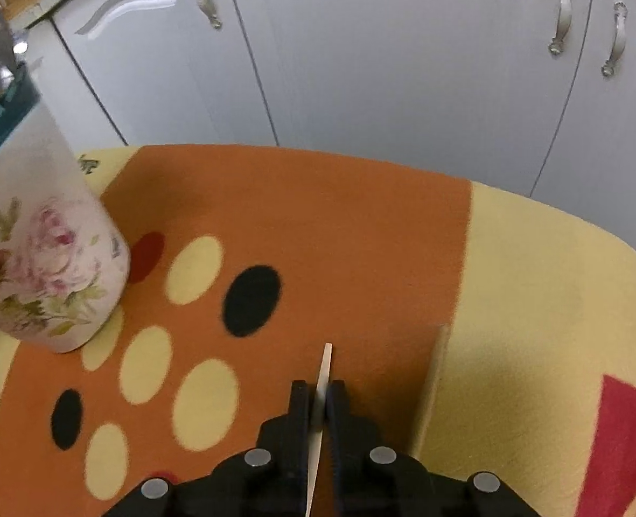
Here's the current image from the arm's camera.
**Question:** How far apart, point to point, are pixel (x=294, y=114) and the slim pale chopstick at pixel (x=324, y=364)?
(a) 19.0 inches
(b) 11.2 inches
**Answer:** (a)

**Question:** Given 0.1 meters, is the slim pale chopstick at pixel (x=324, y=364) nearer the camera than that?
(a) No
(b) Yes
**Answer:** (a)

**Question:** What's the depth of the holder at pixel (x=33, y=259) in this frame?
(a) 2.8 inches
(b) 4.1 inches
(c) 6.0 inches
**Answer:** (b)

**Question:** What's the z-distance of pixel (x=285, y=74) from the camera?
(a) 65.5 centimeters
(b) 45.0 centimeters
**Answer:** (b)

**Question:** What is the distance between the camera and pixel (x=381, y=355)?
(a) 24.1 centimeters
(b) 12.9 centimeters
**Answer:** (b)

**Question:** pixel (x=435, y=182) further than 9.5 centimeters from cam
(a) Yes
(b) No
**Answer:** (a)

